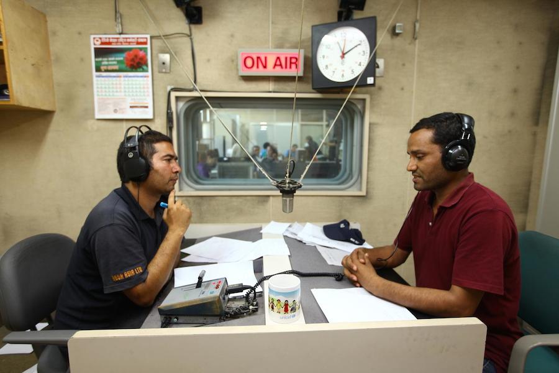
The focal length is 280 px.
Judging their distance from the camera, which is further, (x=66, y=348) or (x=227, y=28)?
(x=227, y=28)

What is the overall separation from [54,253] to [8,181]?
119 cm

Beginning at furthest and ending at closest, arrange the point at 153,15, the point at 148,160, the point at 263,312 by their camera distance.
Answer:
the point at 153,15
the point at 148,160
the point at 263,312

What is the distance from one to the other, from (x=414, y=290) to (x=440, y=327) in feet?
1.06

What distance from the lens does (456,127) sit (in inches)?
42.0

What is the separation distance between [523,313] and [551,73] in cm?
181

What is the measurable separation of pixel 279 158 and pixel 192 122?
71 centimetres

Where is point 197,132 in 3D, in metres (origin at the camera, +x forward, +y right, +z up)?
(2.10, -0.61, 0.41)

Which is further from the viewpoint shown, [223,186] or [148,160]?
[223,186]

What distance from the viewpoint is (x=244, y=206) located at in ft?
6.81

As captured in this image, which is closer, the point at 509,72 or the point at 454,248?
the point at 454,248

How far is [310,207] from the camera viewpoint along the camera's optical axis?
6.86 ft

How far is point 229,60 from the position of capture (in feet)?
6.32

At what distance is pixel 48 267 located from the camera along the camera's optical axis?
1213 millimetres

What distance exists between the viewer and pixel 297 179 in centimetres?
215

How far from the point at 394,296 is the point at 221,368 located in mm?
620

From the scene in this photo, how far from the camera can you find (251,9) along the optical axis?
1887 mm

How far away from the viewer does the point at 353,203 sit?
6.89ft

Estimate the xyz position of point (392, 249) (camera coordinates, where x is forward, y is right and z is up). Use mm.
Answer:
(1357, 547, -306)

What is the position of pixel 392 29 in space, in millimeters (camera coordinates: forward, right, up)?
(1944, 784, 1090)

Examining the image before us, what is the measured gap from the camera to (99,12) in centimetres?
185

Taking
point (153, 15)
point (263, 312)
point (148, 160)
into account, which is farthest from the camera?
point (153, 15)

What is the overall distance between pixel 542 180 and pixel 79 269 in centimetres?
276
